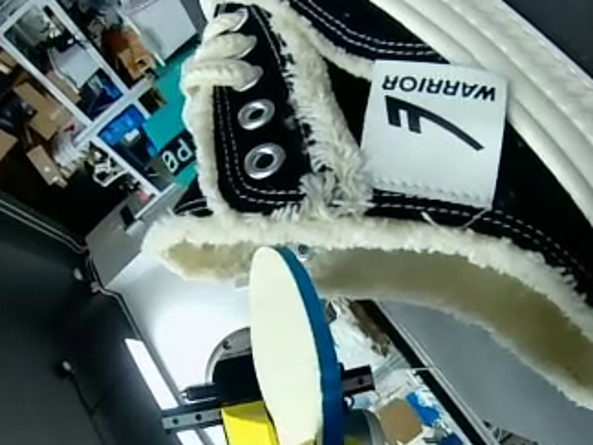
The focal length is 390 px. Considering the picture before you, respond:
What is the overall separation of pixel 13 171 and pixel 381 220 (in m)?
3.75

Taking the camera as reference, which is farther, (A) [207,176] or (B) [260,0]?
(B) [260,0]

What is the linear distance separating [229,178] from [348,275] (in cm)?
6.8

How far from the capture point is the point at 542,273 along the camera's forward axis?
69 millimetres

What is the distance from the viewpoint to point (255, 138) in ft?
0.34

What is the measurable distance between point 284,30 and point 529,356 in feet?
0.43

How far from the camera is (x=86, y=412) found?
9.775ft

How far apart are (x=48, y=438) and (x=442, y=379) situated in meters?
3.05

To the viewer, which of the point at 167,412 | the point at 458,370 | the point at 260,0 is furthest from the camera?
the point at 458,370

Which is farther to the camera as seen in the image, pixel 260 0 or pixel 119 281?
pixel 119 281

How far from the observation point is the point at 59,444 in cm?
238.5

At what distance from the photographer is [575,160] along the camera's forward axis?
70 mm

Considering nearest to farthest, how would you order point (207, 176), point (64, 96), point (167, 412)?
point (207, 176), point (167, 412), point (64, 96)

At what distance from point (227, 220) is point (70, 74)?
283.9 cm

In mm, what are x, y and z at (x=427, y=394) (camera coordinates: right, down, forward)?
(513, 661, 1333)

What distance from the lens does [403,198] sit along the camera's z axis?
0.08 m

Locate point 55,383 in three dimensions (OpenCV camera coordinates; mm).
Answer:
(-2288, 1370, 2851)

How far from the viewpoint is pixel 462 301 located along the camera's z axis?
0.13 meters

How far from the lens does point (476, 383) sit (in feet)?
1.37

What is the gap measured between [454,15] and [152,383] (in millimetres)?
3776

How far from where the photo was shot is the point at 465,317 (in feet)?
0.42

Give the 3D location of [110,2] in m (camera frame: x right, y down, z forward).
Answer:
(-1.240, -1.529, 2.069)
